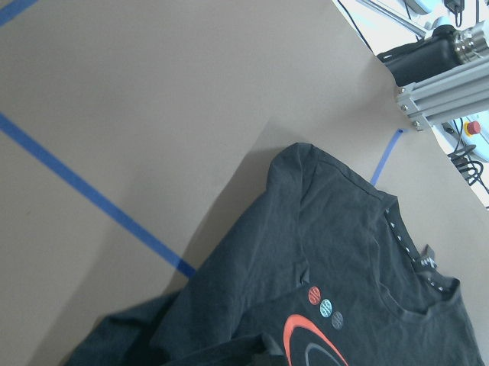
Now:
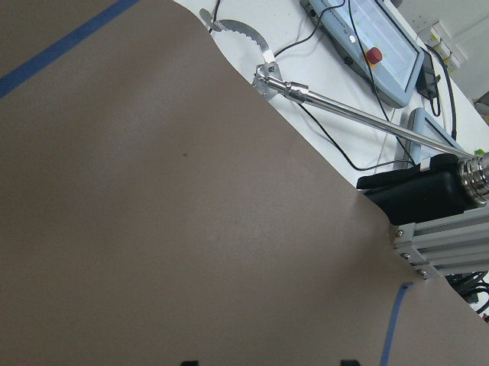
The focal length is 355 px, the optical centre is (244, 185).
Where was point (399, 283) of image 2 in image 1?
[397, 127]
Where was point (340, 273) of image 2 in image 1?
[352, 107]
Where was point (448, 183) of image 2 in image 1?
[444, 50]
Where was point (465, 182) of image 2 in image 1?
[458, 49]
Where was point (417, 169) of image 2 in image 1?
[423, 41]
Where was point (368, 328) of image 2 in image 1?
[368, 149]
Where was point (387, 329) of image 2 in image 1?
[382, 154]
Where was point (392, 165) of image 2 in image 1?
hidden
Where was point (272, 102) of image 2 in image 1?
out of view
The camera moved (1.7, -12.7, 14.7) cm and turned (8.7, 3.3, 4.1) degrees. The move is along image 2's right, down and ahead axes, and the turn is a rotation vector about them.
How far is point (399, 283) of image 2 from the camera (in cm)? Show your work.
In image 1: (397, 127)
Lens distortion: small
Corrected for the turn = (397, 127) rotated by (-8.7, -3.3, -4.1) degrees = (369, 172)
Shift in y = 172 - 283 = -111 px
Pixels from centre = 172 - 185 = -13 px
Depth = (focal length * move down - pixels from centre * move ahead) / shift = (355 * (-12.7) - (-13) * 14.7) / (-111) = (-4508.5 - (-191.1)) / (-111) = -4317.4 / (-111) = 38.9 cm
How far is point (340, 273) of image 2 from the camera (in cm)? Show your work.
In image 1: (352, 107)
Lens distortion: small
Corrected for the turn = (352, 107) rotated by (-8.7, -3.3, -4.1) degrees = (324, 156)
Shift in y = 156 - 273 = -117 px
Pixels from centre = 156 - 185 = -29 px
Depth = (focal length * move down - pixels from centre * move ahead) / shift = (355 * (-12.7) - (-29) * 14.7) / (-117) = (-4508.5 - (-426.3)) / (-117) = -4082.2 / (-117) = 34.9 cm
